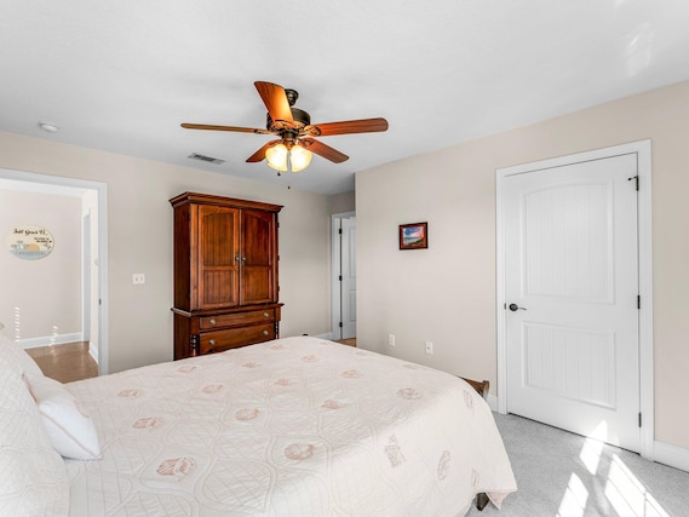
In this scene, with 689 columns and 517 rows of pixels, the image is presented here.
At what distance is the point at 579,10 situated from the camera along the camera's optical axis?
1.54 m

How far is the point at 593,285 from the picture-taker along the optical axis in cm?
256

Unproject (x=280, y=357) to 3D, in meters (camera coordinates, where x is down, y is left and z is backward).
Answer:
(0.65, 0.42, -2.16)

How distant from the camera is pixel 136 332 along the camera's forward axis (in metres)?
3.34

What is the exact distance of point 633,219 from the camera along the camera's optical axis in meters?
2.39

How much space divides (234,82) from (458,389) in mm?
2148

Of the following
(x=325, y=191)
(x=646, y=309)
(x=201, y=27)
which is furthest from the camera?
(x=325, y=191)

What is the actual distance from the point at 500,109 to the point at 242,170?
2715 millimetres

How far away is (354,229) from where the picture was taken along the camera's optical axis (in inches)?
221

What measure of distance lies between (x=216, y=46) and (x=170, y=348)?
3088 mm

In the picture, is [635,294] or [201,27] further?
[635,294]

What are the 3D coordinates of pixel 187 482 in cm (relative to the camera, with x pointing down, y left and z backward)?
(65, 46, -94)

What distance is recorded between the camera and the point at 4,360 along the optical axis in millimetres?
883

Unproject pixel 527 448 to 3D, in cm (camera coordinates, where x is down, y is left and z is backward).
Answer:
(133, -128, -242)

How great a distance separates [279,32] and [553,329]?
282 cm

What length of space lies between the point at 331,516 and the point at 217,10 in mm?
1973

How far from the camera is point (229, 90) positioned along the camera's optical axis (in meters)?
2.09

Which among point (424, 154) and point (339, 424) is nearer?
point (339, 424)

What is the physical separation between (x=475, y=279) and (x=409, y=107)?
1631mm

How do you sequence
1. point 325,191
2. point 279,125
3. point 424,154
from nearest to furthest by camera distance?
point 279,125 < point 424,154 < point 325,191

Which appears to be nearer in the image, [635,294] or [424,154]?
[635,294]

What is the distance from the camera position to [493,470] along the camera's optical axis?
5.48 feet

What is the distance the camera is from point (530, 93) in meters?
2.29
